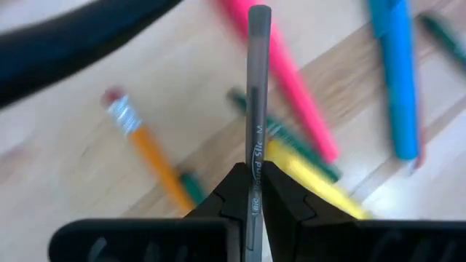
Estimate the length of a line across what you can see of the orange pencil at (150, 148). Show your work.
True span ≈ 1.0 cm
Edges: (141, 155), (158, 144)
Span in pixels = √((158 − 141)² + (155 − 144)²) = 20 px
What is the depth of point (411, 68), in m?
0.140
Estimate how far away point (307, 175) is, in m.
0.139
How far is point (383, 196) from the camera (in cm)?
17.3
